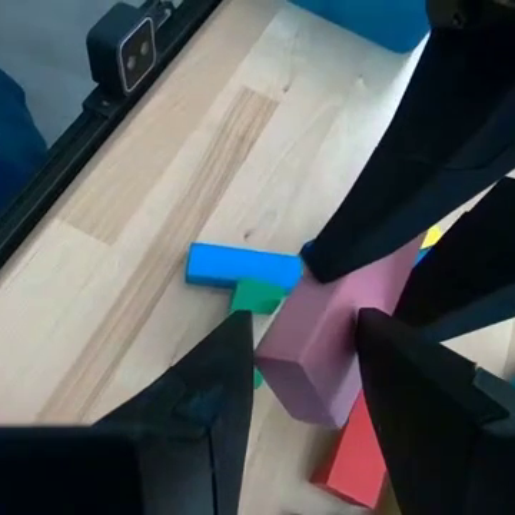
- Suppose wrapping paper unrolled sideways across the frame reached the green block at 259,295 first and the red block at 348,477 second. Which edge, left or right, did it start at?
= left
- From the camera's view, does putting your hand on the left side of the green block at 259,295 and pushing move the green block at 259,295 toward the red block at 348,477?
= yes
- To bring the camera into contact with one of the red block at 348,477 or the pink block at 306,359, which needs less travel?
= the pink block
